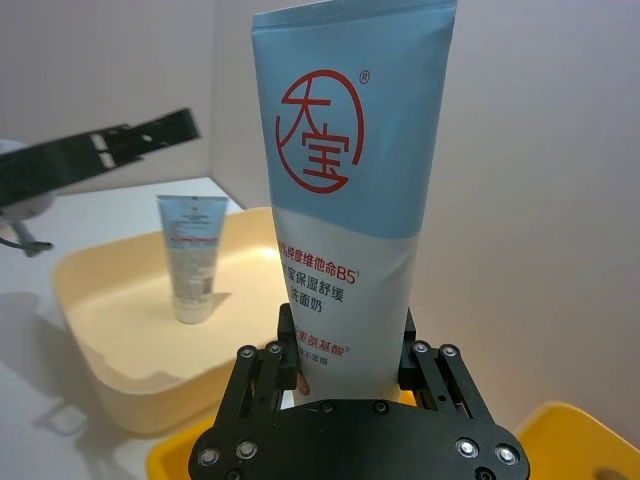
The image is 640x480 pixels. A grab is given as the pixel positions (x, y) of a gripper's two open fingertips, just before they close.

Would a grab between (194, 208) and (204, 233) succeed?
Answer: Yes

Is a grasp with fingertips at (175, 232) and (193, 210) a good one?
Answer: Yes

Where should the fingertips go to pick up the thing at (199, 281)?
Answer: [[150, 222], [232, 225]]

